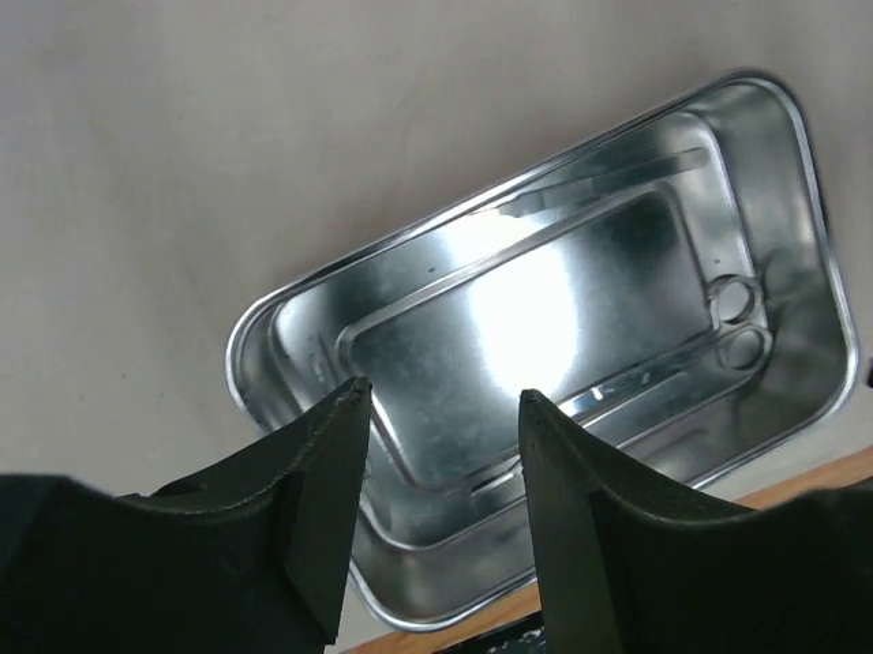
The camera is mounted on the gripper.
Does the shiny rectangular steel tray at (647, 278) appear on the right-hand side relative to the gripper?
yes

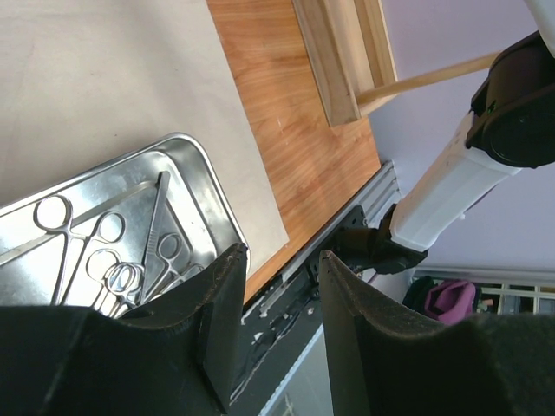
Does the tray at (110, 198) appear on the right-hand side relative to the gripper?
no

